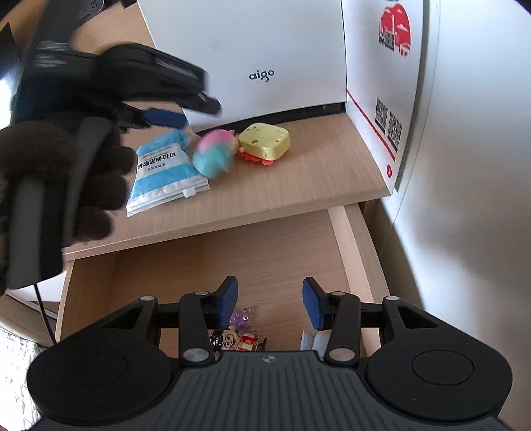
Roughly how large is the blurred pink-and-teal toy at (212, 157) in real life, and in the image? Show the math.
Physical size ≈ 5.2 cm
Endpoints: (206, 177), (222, 129)
Size in the image = √((222 - 206)² + (177 - 129)²) = 51 px
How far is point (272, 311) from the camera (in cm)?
29.0
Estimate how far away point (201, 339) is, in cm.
6.4
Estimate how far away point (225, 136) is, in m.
0.234
